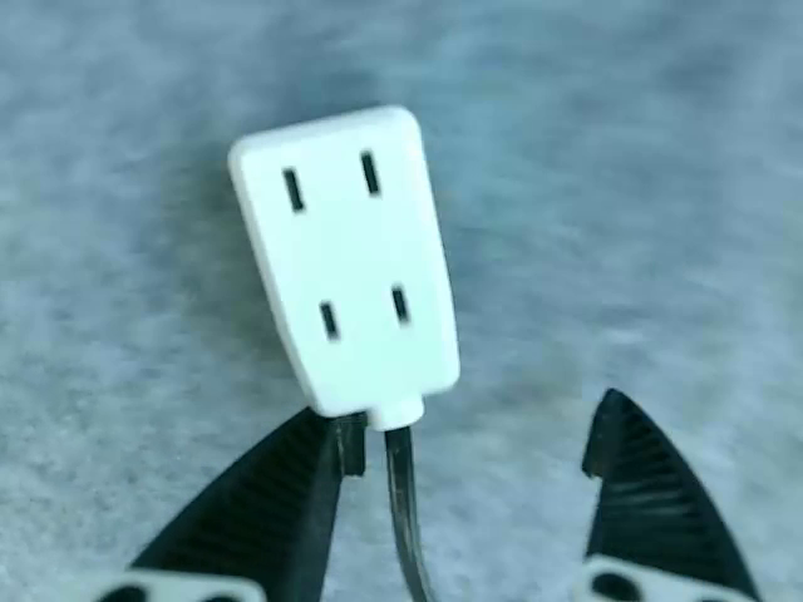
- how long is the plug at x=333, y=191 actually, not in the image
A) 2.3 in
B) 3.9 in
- A) 2.3 in
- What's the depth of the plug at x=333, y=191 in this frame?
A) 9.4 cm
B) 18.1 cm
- A) 9.4 cm
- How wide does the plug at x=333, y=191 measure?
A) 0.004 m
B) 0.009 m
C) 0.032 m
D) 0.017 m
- C) 0.032 m
